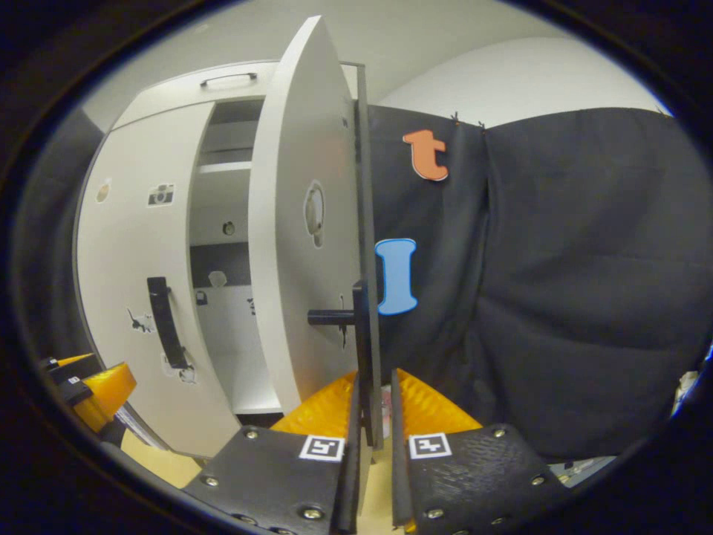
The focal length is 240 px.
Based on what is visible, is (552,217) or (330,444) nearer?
(330,444)

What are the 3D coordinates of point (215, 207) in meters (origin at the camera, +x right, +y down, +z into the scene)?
(-0.331, -0.158, 0.468)

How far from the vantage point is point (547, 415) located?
1.472 ft

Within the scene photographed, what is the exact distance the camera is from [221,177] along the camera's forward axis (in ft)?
0.996

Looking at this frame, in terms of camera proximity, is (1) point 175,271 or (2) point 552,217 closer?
(1) point 175,271

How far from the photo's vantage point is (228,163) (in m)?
0.274

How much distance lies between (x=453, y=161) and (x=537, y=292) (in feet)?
2.140

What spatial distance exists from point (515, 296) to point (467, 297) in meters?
0.192

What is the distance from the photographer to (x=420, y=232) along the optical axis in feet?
2.632

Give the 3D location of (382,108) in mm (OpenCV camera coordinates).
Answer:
(94, -765, 796)

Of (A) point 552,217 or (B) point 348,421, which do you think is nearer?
(B) point 348,421

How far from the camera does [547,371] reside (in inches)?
20.31

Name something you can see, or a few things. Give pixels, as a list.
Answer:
- thin dark handle bar (365, 312)

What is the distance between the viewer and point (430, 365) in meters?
0.818

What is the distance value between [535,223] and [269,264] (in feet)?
2.842

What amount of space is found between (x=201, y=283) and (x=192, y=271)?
3.8 cm

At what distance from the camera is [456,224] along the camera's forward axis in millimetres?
810

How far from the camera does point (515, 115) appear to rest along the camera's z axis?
2.336 ft
